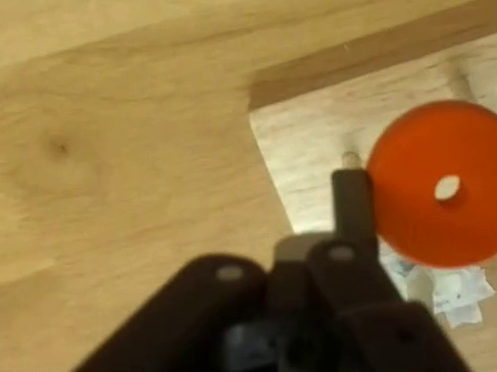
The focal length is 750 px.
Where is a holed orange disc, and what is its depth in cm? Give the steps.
Position in the image: (452, 176)
Edge pixels: (439, 102), (465, 265)
Apparent span = √((465 - 439)² + (265 - 102)²) = 165 px
Real span ≈ 3.6 cm
Distance = focal length · real span / apparent span = 750 · 3.6 / 165 = 16.4 cm
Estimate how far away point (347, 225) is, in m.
0.140
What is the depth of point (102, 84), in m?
0.250
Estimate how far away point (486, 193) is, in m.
0.162
